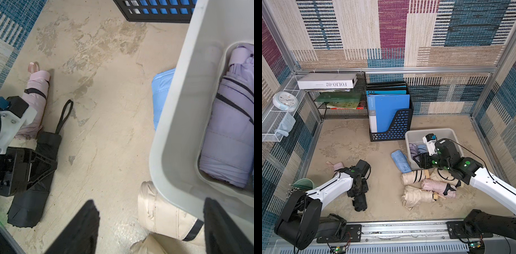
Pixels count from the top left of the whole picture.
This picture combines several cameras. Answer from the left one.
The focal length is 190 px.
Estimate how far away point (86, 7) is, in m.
0.521
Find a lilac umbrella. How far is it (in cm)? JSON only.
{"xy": [234, 117], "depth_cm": 22.1}
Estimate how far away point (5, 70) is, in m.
0.621
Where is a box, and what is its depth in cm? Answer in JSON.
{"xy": [176, 100], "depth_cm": 16.5}
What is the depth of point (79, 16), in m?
0.519
